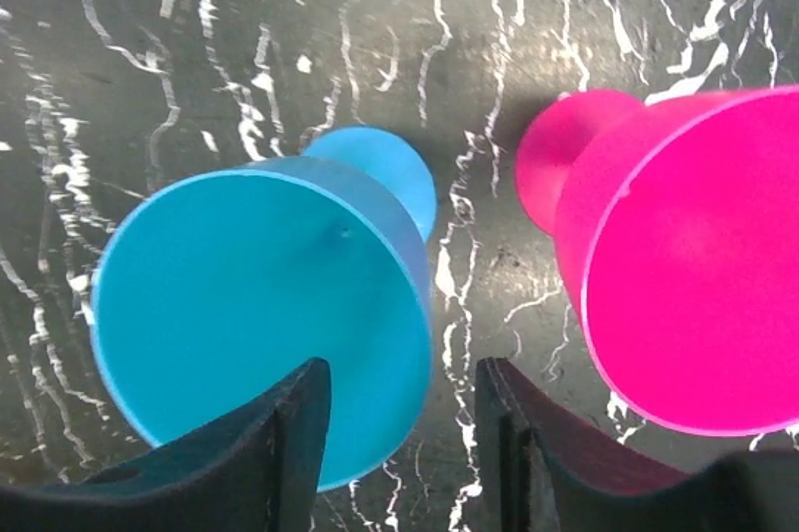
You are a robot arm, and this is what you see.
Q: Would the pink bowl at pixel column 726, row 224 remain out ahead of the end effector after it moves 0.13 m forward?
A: no
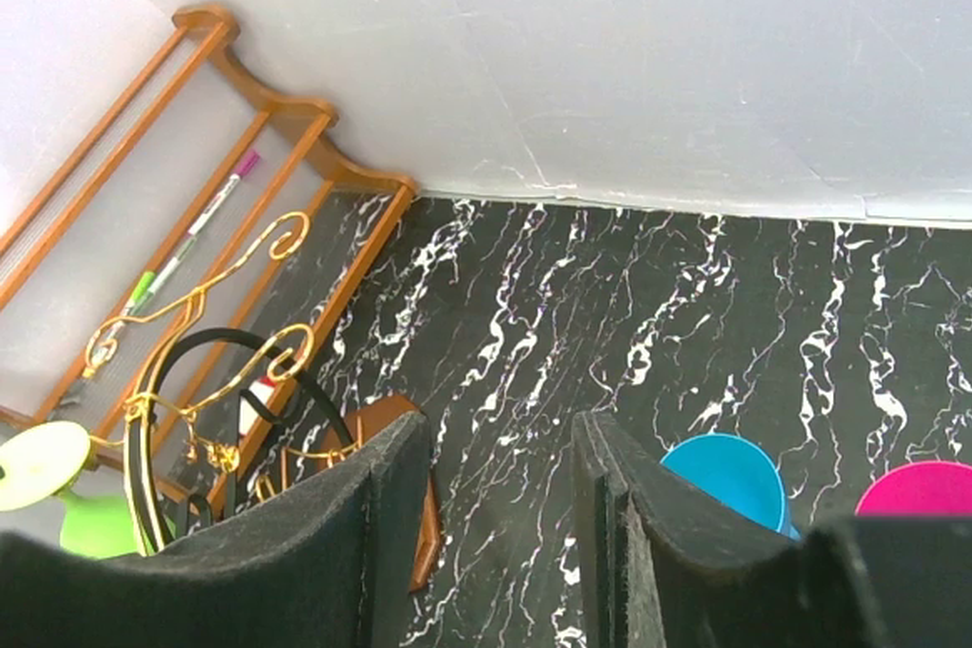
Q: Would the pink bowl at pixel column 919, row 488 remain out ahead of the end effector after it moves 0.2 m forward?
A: no
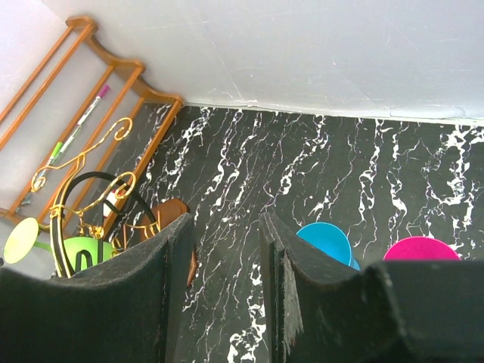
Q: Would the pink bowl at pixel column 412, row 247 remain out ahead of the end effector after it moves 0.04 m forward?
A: yes
